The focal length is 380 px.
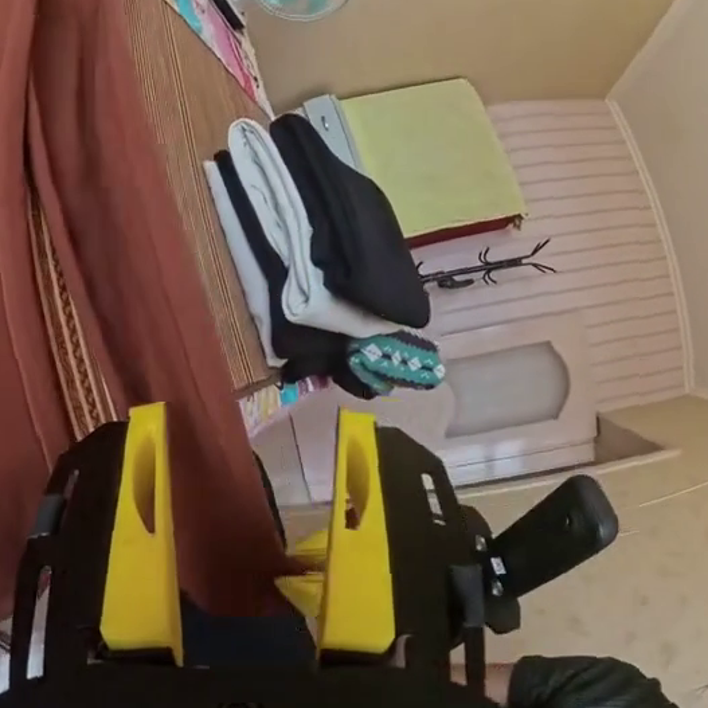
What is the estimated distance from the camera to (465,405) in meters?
2.445

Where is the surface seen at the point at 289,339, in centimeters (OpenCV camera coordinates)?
(-10.9, -2.6, 64.6)

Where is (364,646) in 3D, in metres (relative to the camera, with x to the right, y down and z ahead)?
(0.005, 0.051, 0.056)

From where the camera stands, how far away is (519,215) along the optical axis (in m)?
2.063

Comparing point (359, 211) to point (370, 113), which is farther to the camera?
point (370, 113)

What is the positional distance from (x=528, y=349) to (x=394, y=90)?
68.74 inches

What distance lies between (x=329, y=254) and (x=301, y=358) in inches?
9.58

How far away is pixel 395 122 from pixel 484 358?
1488 mm

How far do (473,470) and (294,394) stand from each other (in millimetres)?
2080

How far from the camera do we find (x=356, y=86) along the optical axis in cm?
193.7

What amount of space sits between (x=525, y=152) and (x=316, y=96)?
1.408 metres

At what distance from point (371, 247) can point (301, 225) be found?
0.346ft

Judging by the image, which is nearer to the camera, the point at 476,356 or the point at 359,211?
the point at 359,211

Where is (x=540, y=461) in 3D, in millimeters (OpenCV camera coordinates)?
(1303, 670, 2416)

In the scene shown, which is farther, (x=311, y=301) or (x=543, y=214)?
(x=543, y=214)

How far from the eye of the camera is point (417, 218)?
204.7cm

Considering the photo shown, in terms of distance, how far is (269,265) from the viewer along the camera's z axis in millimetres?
588

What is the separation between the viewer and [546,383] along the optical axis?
93.81 inches

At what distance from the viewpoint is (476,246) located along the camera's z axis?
230.4 cm

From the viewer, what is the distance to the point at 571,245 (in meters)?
2.331

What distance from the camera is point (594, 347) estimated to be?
92.22 inches
